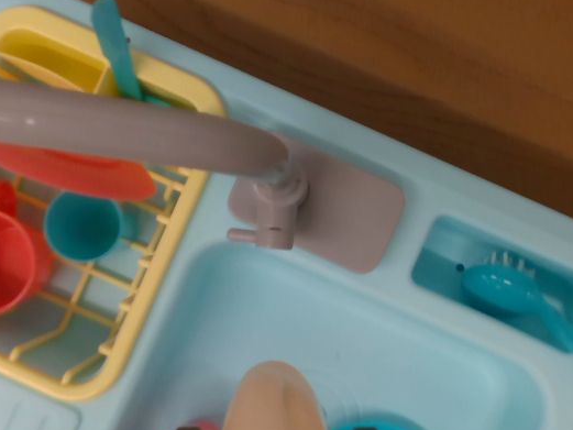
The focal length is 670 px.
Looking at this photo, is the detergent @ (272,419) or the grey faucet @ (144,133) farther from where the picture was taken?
the grey faucet

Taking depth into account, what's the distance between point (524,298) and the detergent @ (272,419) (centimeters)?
24.7 centimeters

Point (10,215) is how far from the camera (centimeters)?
39.7 centimeters

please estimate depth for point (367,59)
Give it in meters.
0.460 meters

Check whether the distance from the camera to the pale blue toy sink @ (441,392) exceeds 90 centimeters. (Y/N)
N

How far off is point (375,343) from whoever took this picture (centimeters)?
41.2 centimeters

